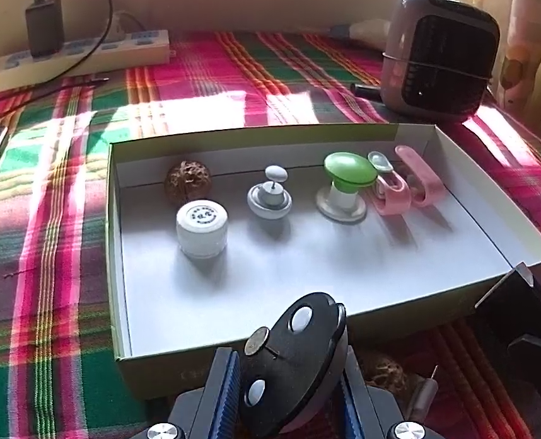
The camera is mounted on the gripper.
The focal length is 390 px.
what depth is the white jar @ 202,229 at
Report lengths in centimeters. Roughly 19.4 cm
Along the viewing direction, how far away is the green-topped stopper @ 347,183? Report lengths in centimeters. Roughly 22.1 cm
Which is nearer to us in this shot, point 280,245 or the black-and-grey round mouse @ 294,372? The black-and-grey round mouse @ 294,372
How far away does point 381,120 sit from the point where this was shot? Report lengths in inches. Roughly 14.3 in
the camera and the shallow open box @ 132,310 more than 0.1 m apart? Yes
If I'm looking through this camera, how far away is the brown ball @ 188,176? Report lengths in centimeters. Roughly 21.9 cm
